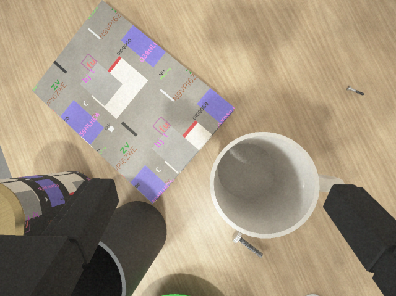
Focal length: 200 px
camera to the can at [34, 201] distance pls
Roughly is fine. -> I'd say 0.19 m.
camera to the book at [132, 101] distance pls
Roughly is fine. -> I'd say 0.26 m.
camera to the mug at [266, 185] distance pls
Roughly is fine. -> I'd say 0.25 m.
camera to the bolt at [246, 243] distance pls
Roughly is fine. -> I'd say 0.24 m.
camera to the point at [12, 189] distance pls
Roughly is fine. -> I'd say 0.18 m.
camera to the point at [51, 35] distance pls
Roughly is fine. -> I'd say 0.29 m.
